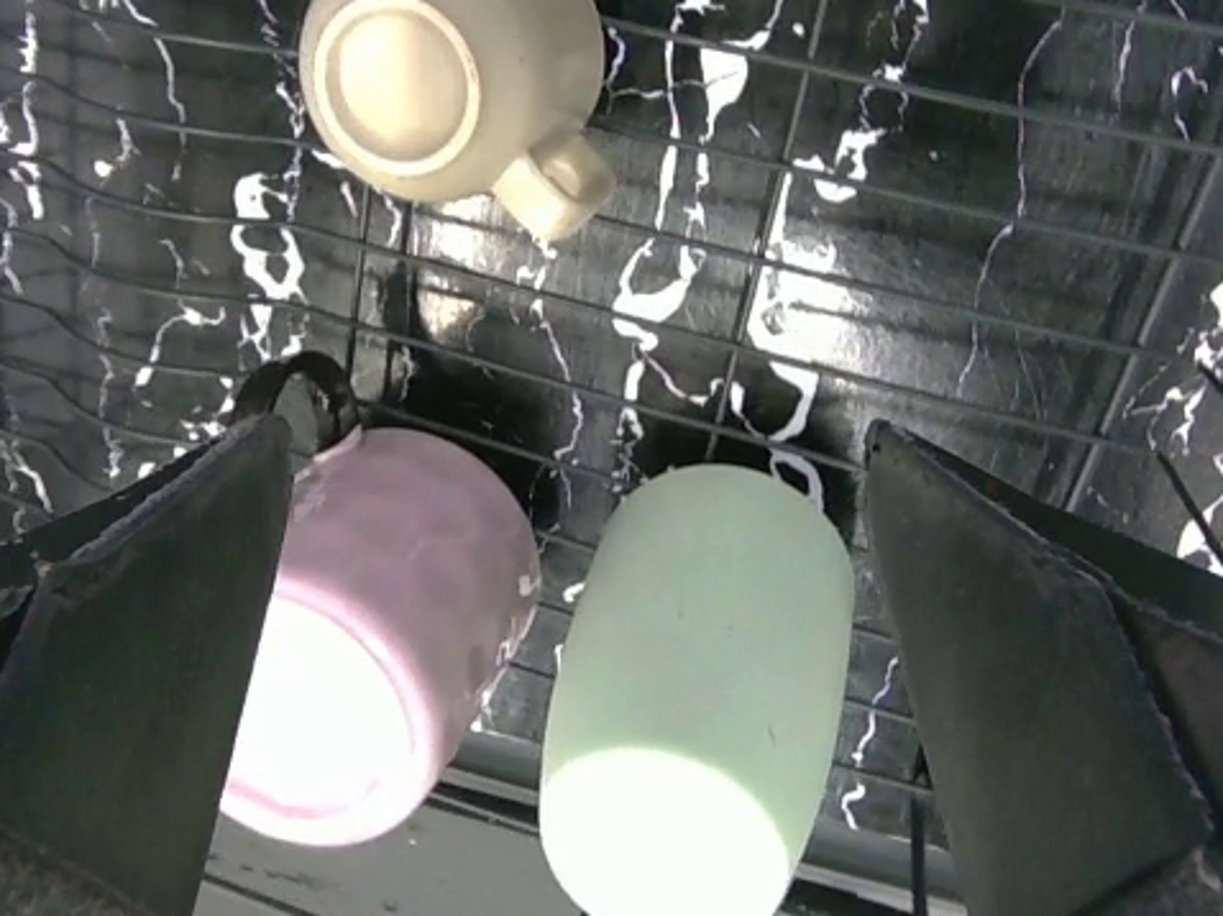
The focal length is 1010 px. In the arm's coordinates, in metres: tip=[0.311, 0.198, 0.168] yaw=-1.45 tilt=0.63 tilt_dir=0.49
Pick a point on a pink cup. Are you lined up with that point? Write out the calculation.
Pink cup: pixel (408, 582)
Going straight down, the gripper lands at: (711, 233)
Error right in the image ~ -0.061 m
Error up in the image ~ -0.072 m
Image right, in the arm's axes = (cos(yaw), sin(yaw)) = (cos(-1.45), sin(-1.45)) = (0.121, -0.993)
Image up, in the arm's axes = (-sin(yaw), cos(yaw)) = (0.993, 0.121)
Move = error right * image right + error up * image up = -0.061 * (0.121, -0.993) + (-0.072) * (0.993, 0.121) = (-0.079, 0.052) m
New position = tip + move = (0.311, 0.198) + (-0.079, 0.052) = (0.232, 0.250) m
Length of the move = sqrt((-0.079)**2 + 0.052**2) = 0.095 m
Lined up (within 0.02 m)? 0.095 >= 0.02, so no
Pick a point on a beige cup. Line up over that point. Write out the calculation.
Beige cup: pixel (454, 39)
Going straight down, the gripper lands at: (711, 233)
Error right in the image ~ -0.044 m
Error up in the image ~ 0.057 m
Image right, in the arm's axes = (cos(yaw), sin(yaw)) = (cos(-1.45), sin(-1.45)) = (0.121, -0.993)
Image up, in the arm's axes = (-sin(yaw), cos(yaw)) = (0.993, 0.121)
Move = error right * image right + error up * image up = -0.044 * (0.121, -0.993) + 0.057 * (0.993, 0.121) = (0.051, 0.051) m
New position = tip + move = (0.311, 0.198) + (0.051, 0.051) = (0.362, 0.249) m
Length of the move = sqrt(0.051**2 + 0.051**2) = 0.072 m
Lined up before the move (within 0.02 m)? 0.072 >= 0.02, so no
